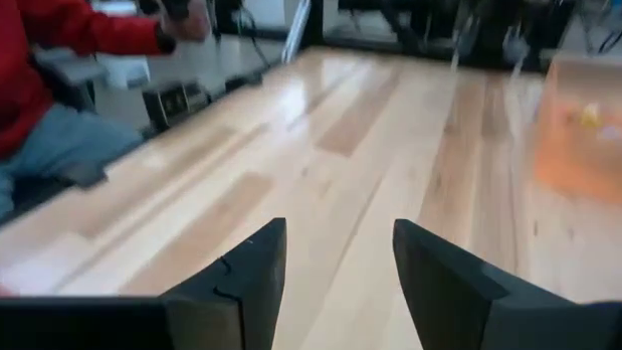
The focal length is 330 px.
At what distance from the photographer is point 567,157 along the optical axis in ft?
0.997

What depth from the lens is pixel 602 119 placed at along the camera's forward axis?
0.441 m

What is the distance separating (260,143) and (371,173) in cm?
13.9

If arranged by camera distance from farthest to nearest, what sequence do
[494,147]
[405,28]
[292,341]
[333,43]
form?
[333,43] > [405,28] > [494,147] > [292,341]

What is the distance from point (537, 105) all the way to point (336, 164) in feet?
1.138

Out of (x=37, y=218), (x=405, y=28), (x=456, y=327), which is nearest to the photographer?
(x=456, y=327)

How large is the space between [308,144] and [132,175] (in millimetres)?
196

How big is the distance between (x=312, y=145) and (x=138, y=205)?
19.5cm

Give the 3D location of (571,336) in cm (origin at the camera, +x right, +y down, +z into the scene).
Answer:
(3.3, 2.1, 4.1)

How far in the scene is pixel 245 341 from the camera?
6.4cm

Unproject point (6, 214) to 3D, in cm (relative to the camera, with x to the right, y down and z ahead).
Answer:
(-27.4, 3.6, 29.1)

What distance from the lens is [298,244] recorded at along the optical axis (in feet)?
0.866

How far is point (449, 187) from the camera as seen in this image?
0.324 meters

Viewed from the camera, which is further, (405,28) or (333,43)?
(333,43)

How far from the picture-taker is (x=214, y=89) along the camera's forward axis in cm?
53.6

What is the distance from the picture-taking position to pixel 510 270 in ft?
0.799

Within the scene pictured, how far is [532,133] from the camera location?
415 mm

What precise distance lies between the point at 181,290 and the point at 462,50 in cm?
70.5

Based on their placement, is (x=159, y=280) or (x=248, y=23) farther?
(x=248, y=23)

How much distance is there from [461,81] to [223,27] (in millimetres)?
588

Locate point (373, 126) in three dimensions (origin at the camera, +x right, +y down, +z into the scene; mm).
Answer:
(82, -64, 432)

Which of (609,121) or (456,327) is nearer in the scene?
(456,327)

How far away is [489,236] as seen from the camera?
0.886 feet
